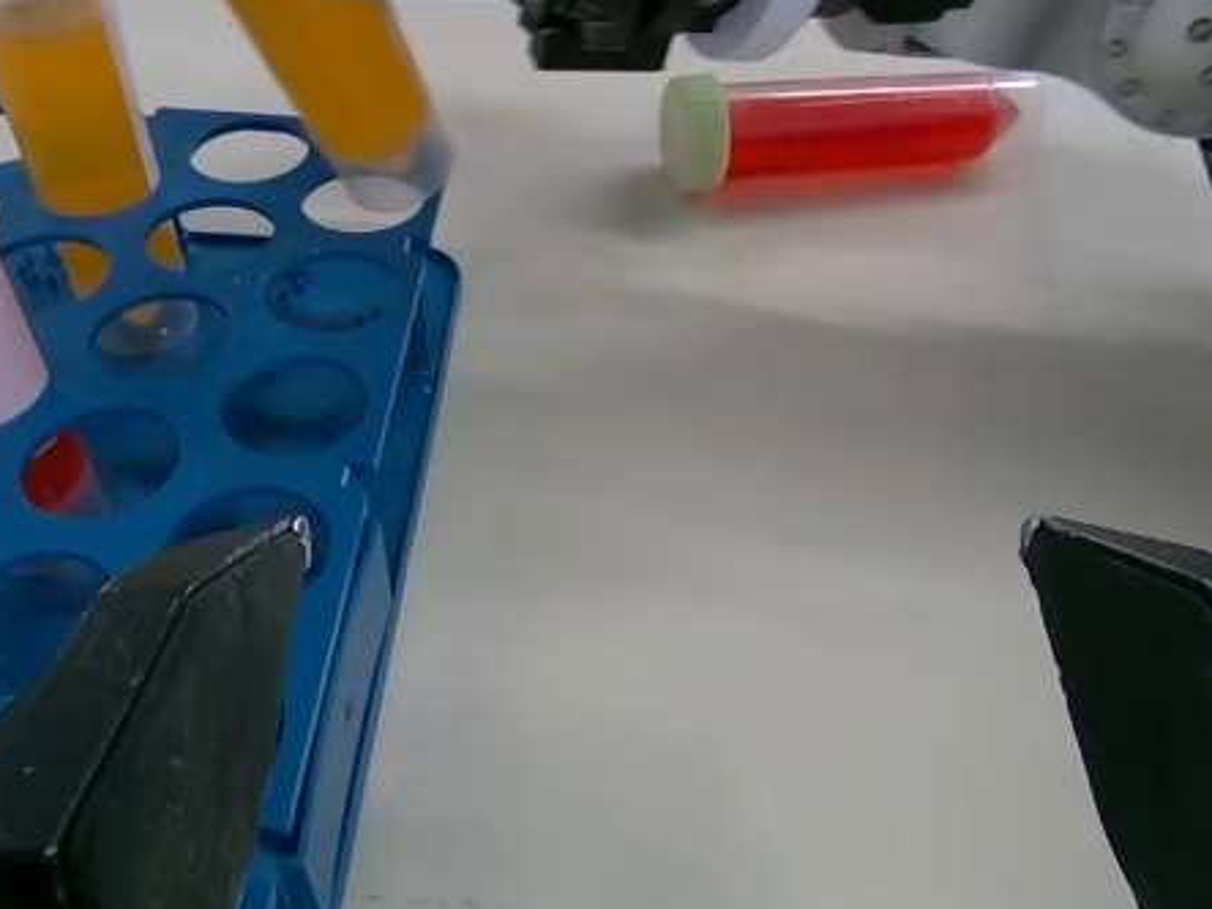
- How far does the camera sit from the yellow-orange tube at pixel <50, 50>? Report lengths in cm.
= 21.7
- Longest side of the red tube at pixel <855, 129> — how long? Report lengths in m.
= 0.107
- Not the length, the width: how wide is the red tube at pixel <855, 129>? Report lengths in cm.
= 3.0
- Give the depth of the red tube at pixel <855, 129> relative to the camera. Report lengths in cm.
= 32.4
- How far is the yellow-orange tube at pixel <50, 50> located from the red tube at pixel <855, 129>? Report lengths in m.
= 0.220
